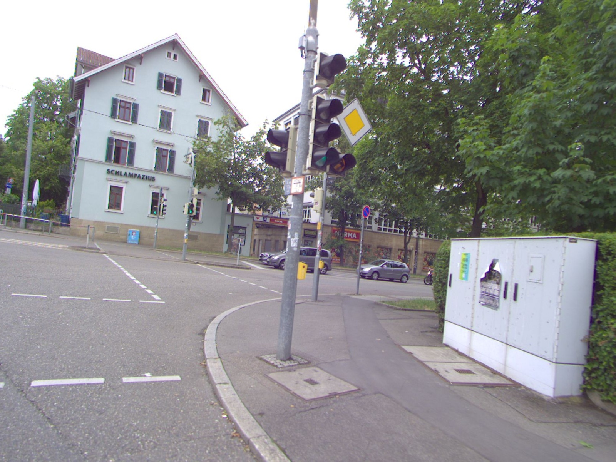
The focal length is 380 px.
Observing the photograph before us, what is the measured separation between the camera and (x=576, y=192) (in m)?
4.76

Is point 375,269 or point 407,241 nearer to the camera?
point 375,269

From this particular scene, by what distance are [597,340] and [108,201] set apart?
31.5 metres

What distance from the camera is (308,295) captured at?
38.2 feet

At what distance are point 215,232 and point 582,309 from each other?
31.1m

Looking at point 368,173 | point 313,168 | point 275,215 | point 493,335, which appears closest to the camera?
point 313,168

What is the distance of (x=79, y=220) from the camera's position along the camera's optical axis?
28243mm

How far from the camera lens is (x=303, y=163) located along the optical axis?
180 inches

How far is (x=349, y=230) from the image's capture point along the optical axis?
3965cm

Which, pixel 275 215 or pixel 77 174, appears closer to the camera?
pixel 77 174

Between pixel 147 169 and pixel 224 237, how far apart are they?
27.1ft

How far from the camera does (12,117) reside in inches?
1750

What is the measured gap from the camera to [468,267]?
5.87 meters

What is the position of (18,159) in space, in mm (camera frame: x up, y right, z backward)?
(7760, -32502, -42403)

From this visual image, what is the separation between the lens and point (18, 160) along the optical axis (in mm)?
42993

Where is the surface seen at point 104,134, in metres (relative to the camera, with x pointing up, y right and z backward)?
(7.11, -15.62, -29.13)

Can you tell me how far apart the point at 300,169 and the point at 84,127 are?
29910 millimetres

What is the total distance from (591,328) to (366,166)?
13061 mm

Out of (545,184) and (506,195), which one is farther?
(506,195)

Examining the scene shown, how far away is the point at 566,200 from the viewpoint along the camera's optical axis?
4919 mm

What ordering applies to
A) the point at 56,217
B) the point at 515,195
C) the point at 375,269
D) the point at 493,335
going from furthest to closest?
the point at 56,217
the point at 375,269
the point at 515,195
the point at 493,335

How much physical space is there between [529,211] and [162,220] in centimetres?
2890

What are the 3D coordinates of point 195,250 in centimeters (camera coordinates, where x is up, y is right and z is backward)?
(-147, -863, -2888)
